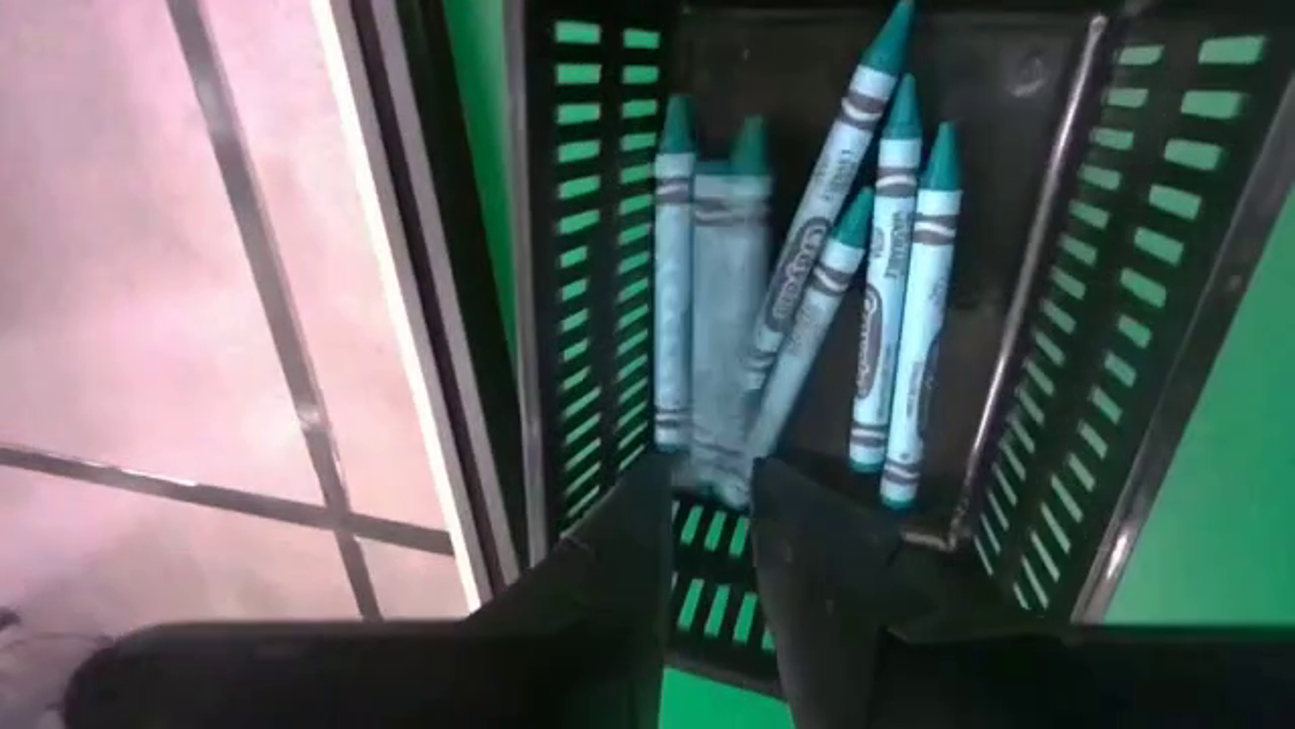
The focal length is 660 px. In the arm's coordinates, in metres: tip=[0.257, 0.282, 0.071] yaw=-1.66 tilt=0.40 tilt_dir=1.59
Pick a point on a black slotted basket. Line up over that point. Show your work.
Black slotted basket: pixel (606, 241)
Spot straight below the gripper: (781, 375)
Gap right in the image ≈ -0.038 m
Gap up in the image ≈ 0.031 m
Image right, in the arm's axes = (cos(yaw), sin(yaw)) = (cos(-1.66), sin(-1.66)) = (-0.089, -0.996)
Image up, in the arm's axes = (-sin(yaw), cos(yaw)) = (0.996, -0.089)
Move = gap right × image right + gap up × image up = -0.038 × (-0.089, -0.996) + 0.031 × (0.996, -0.089) = (0.034, 0.035) m
Goal = tip + move = (0.257, 0.282) + (0.034, 0.035) = (0.291, 0.317) m
Length of the move = √(0.034² + 0.035²) = 0.049 m
Lined up before the move (within 0.02 m)? 0.049 ≥ 0.02, so no
